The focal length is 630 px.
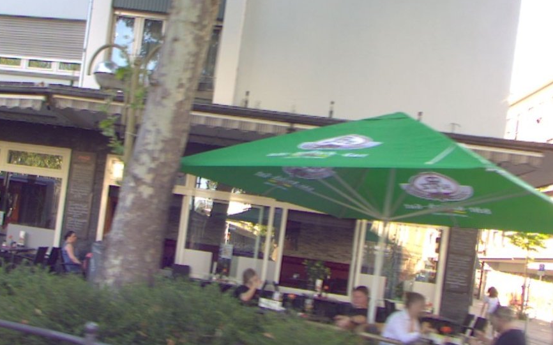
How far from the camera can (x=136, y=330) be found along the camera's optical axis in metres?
5.52

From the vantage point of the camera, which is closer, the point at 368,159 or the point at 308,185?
the point at 368,159

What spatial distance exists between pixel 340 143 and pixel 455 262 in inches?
308

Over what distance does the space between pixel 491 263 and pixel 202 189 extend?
142 ft

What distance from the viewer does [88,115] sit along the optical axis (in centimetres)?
1243

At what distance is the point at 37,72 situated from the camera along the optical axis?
14.4 metres

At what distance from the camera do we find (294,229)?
18.6m

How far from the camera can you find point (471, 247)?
1389 centimetres

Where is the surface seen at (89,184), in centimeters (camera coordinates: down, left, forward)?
(24, 416, 1365)

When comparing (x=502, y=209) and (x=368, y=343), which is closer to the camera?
(x=368, y=343)

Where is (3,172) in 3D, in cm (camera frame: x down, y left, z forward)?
(-2, 624, 1390)

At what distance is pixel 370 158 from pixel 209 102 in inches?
286

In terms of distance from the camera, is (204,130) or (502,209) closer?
(502,209)

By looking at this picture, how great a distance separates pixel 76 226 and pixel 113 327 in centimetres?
859

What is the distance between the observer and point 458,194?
8851 millimetres

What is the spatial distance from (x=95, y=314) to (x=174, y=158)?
2.11 meters

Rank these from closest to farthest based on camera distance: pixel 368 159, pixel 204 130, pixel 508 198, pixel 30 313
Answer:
pixel 30 313
pixel 368 159
pixel 508 198
pixel 204 130

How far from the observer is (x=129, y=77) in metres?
7.33

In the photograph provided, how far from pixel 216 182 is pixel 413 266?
36.3 ft

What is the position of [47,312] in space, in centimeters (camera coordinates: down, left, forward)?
(121, 207, 542)

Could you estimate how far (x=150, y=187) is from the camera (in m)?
7.02

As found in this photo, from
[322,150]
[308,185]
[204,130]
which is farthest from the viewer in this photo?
[204,130]

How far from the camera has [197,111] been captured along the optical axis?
10.8 meters
